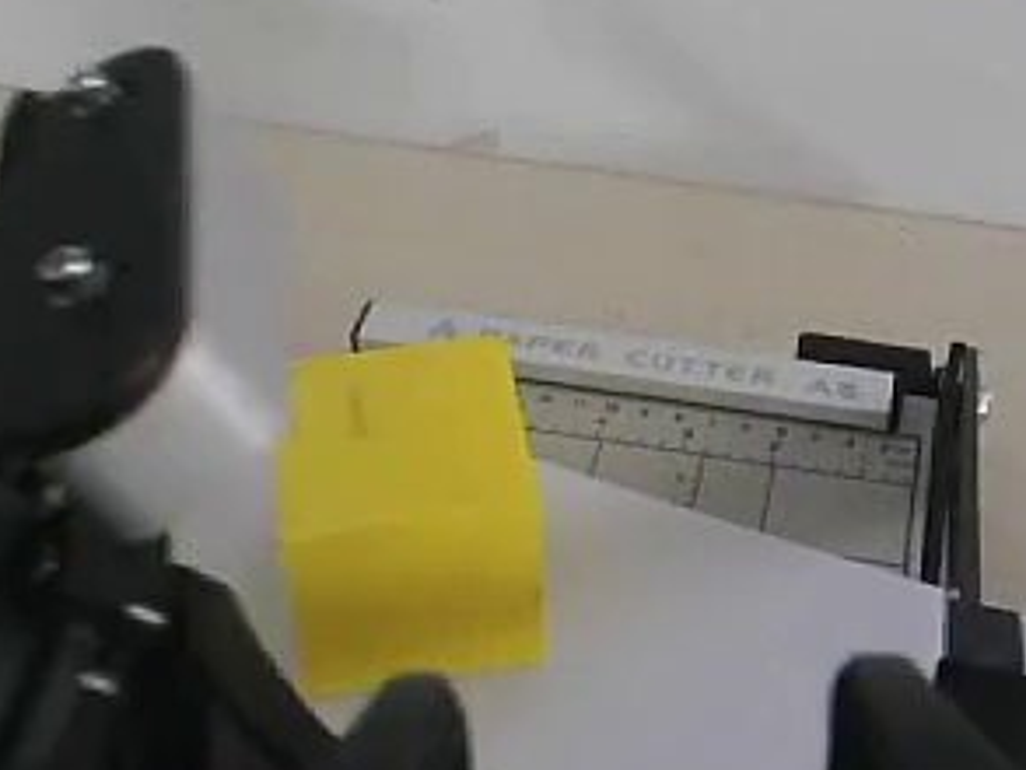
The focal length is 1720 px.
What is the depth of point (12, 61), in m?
0.71
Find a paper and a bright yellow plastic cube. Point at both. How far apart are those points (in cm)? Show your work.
Paper: pixel (667, 733), depth ~ 42.1 cm
Bright yellow plastic cube: pixel (411, 530), depth ~ 39.7 cm
Gap across the image ~ 7.9 cm
Depth gap = 42.1 - 39.7 = 2.4 cm
Distance = sqrt(gap across the image**2 + depth gap**2) = sqrt(7.9**2 + 2.4**2) = 8.3 cm
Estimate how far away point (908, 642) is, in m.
0.44
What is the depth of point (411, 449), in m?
0.41
